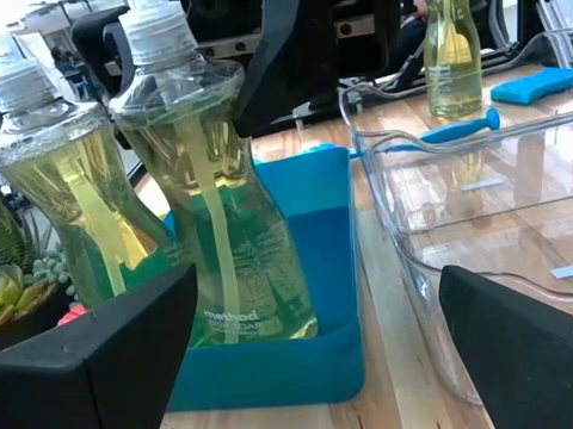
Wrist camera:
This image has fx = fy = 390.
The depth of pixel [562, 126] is 32 cm.
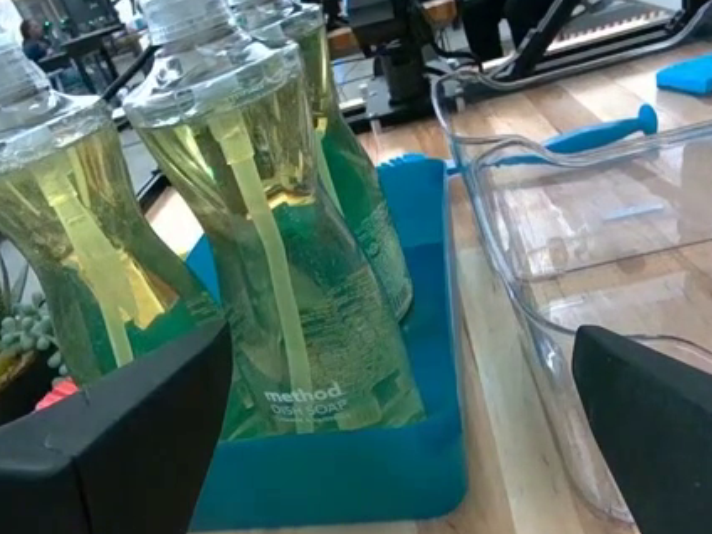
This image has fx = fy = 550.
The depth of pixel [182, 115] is 17 cm.
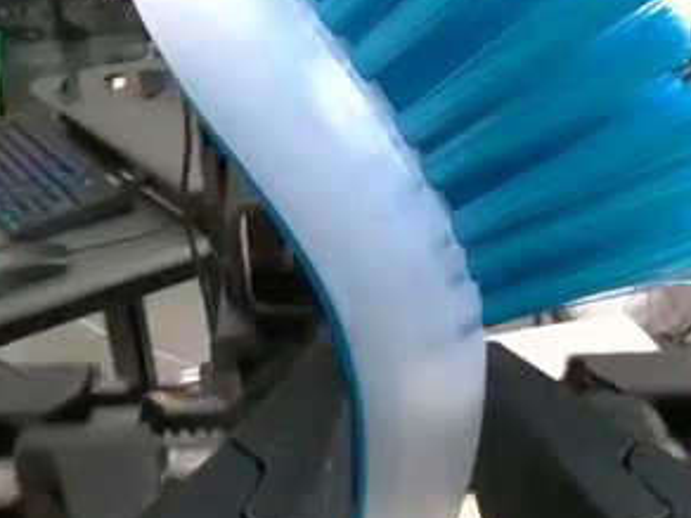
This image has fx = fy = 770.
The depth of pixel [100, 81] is 127 cm.
